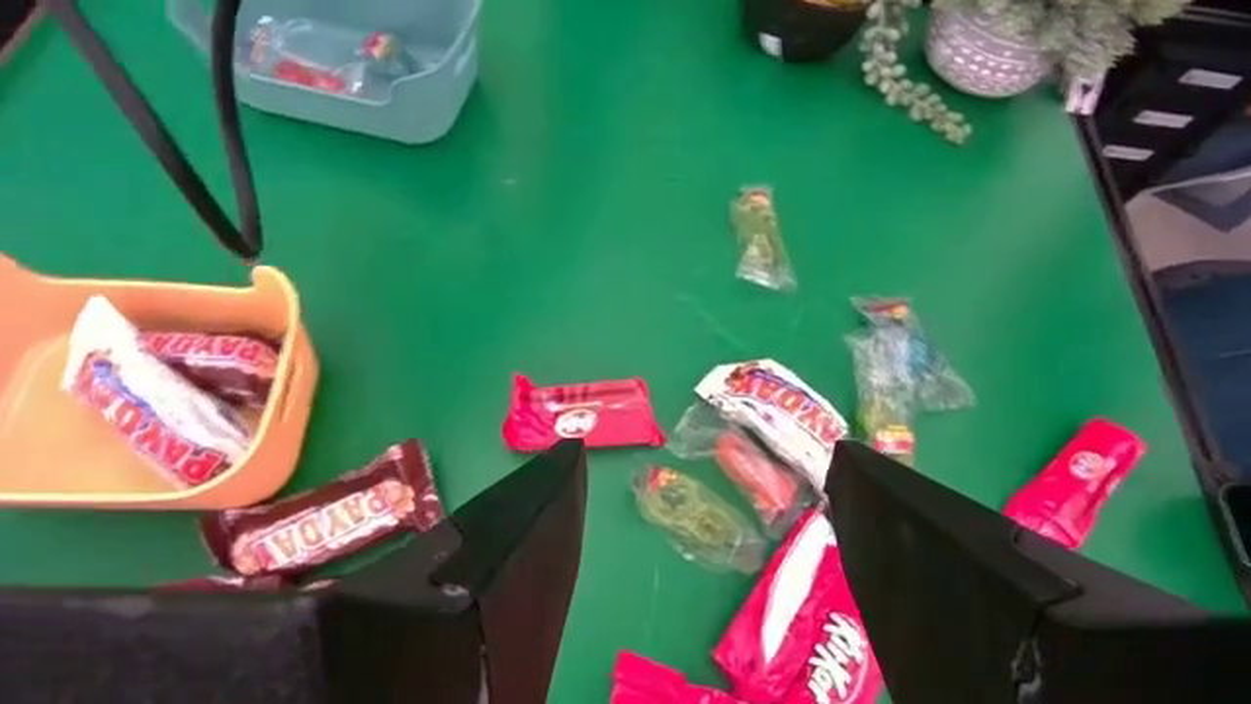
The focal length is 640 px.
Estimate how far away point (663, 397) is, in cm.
33.1
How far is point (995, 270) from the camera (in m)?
0.39
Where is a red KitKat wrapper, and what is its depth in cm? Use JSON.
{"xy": [597, 411], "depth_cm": 30.6}
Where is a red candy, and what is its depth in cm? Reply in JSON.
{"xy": [1052, 507], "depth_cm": 31.1}
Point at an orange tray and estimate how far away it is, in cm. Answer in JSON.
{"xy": [71, 468], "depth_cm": 28.1}
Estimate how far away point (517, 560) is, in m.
0.07
